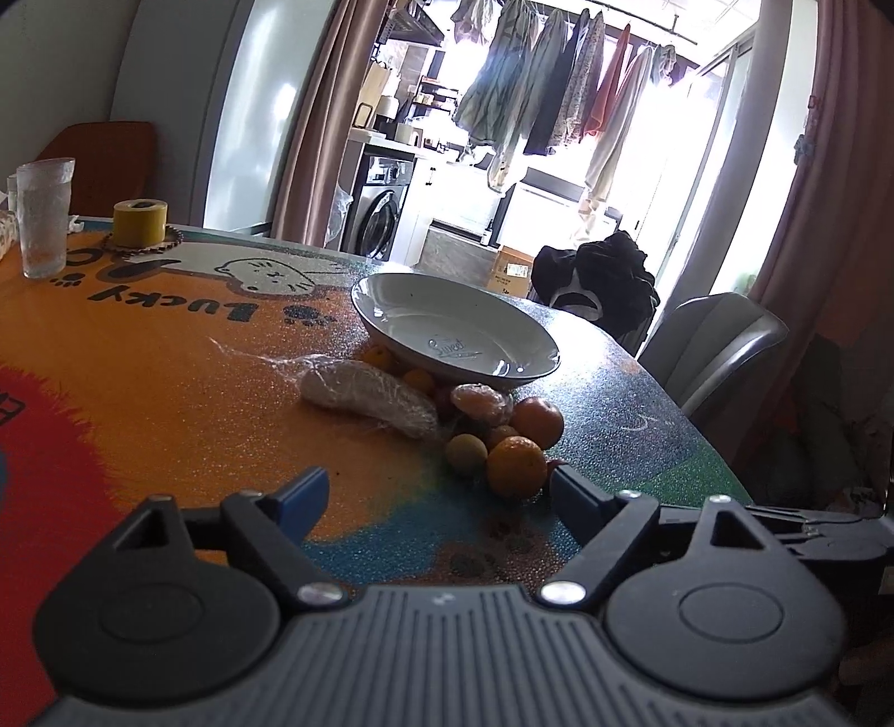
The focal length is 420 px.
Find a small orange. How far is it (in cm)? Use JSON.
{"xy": [517, 463], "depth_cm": 24.0}
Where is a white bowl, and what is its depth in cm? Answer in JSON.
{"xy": [457, 331], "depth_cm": 43.7}
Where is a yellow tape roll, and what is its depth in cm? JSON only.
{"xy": [138, 225], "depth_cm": 39.9}
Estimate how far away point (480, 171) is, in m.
2.617
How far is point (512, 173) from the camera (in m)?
2.107
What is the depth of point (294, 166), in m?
1.100
